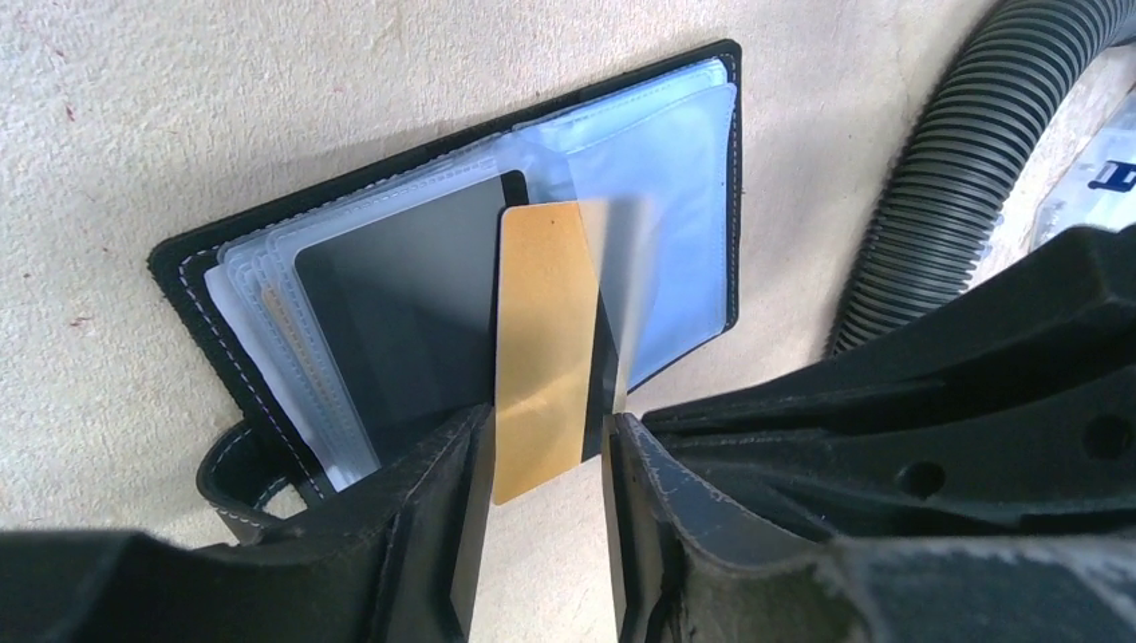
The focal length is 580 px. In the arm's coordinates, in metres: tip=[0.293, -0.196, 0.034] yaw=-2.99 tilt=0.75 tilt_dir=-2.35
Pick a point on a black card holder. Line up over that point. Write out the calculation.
Black card holder: at (257, 461)
Spot straight below the gripper: (518, 396)
Error right in the image ≈ -0.064 m
Error up in the image ≈ 0.001 m
Image right, in the arm's axes = (cos(yaw), sin(yaw)) = (cos(-2.99), sin(-2.99)) = (-0.989, -0.151)
Image up, in the arm's axes = (-sin(yaw), cos(yaw)) = (0.151, -0.989)
Move = error right × image right + error up × image up = -0.064 × (-0.989, -0.151) + 0.001 × (0.151, -0.989) = (0.063, 0.009) m
Target = tip + move = (0.293, -0.196) + (0.063, 0.009) = (0.356, -0.187) m
Distance to move = √(0.063² + 0.009²) = 0.064 m
Lined up to begin with (within 0.02 m)? 0.064 ≥ 0.02, so no
